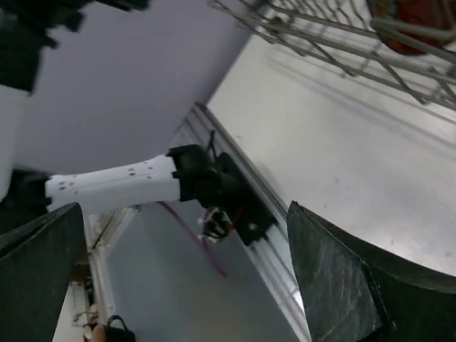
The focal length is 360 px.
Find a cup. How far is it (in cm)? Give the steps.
Location: (111, 341)
Opposite edges: (91, 340), (133, 333)
Size in the image = √((133 − 91)² + (340 − 333)²) = 43 px
Actual size ≈ 9.0 cm
Distance from the camera = focal length × actual size / size in the image = 360 × 9.0 / 43 = 75.3 cm
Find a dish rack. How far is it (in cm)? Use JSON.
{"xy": [310, 9], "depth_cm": 61.7}
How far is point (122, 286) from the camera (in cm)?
90.1
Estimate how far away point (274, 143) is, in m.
0.629
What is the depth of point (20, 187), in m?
0.506
